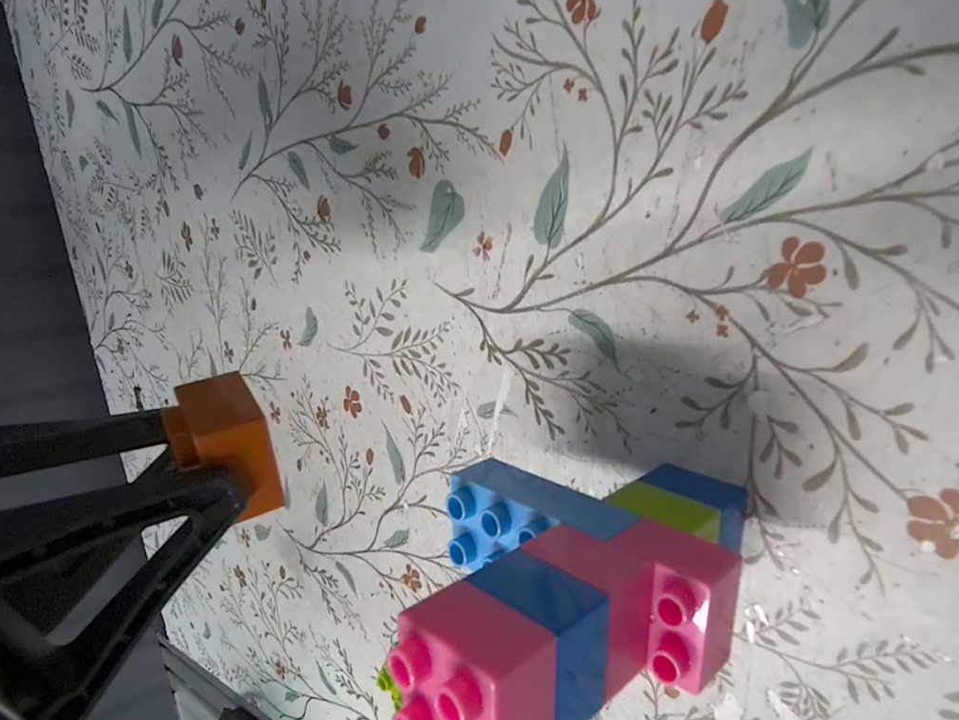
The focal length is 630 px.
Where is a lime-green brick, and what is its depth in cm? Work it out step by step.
Pixel: (642, 499)
Edges: (617, 490), (720, 527)
Size in the image = sqrt((720 - 617)^2 + (527 - 490)^2) = 109 px
True size: about 3.3 cm
Distance from the camera = focal length * true size / size in the image = 630 * 3.3 / 109 = 19.1 cm
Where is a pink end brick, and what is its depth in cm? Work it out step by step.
Pixel: (472, 663)
Edges: (401, 690), (554, 696)
Size in the image = sqrt((554 - 401)^2 + (696 - 690)^2) = 153 px
True size: about 3.4 cm
Distance from the camera = focal length * true size / size in the image = 630 * 3.4 / 153 = 14.0 cm
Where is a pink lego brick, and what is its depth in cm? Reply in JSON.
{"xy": [609, 569], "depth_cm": 15.8}
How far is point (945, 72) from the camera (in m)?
0.147
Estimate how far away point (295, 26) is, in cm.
29.9
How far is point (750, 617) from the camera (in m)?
0.215
